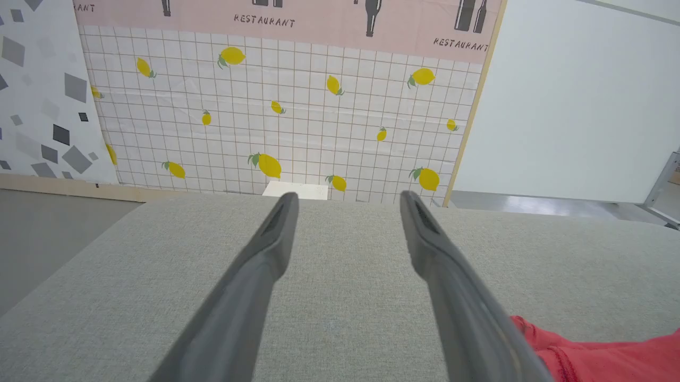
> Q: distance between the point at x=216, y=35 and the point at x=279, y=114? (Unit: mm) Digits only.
288
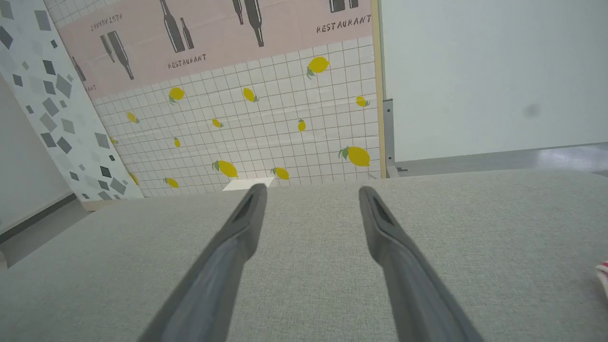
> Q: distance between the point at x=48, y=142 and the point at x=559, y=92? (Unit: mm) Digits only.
2465
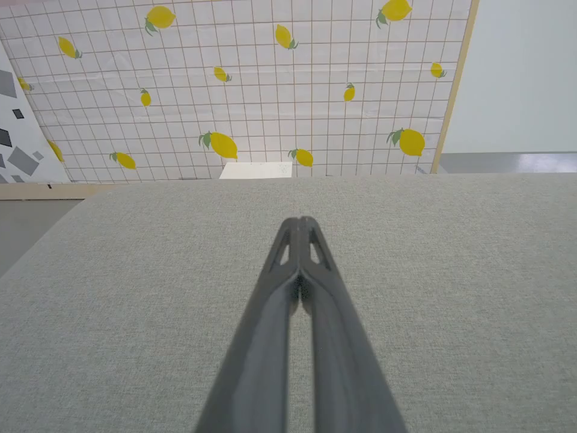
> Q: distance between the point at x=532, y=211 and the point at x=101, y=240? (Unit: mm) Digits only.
515
